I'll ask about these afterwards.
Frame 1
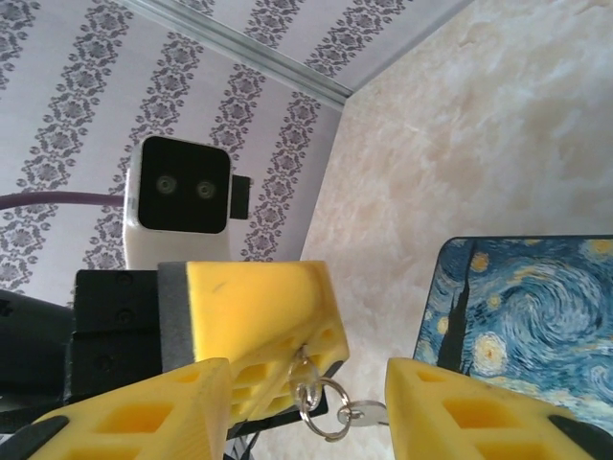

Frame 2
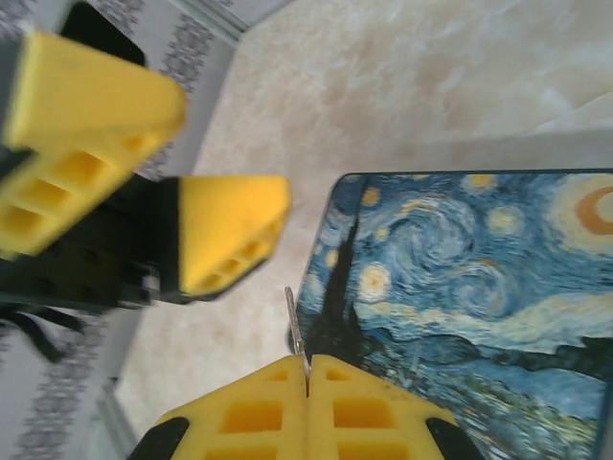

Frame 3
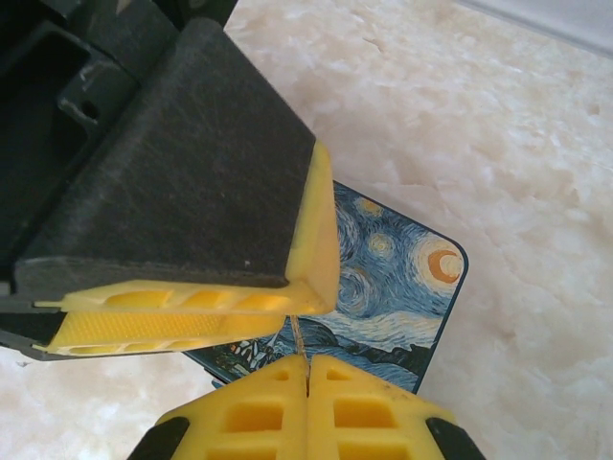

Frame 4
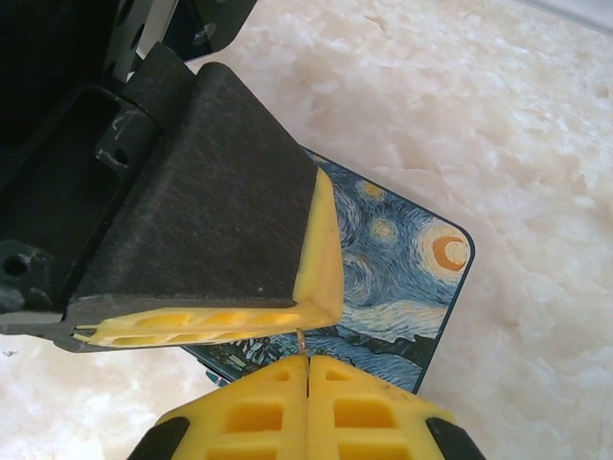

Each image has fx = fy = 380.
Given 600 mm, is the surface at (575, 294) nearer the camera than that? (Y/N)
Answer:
Y
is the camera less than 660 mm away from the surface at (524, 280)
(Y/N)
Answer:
Y
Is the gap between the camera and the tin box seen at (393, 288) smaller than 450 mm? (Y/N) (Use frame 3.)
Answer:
Y
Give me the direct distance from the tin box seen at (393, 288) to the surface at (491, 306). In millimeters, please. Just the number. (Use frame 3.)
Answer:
121
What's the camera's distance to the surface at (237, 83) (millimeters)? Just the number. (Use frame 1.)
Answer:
771
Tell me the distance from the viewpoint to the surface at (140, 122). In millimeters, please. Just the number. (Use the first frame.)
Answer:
703
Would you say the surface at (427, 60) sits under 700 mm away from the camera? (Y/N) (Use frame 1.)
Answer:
Y
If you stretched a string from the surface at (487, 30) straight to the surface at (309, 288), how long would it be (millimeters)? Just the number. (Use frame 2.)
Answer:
253
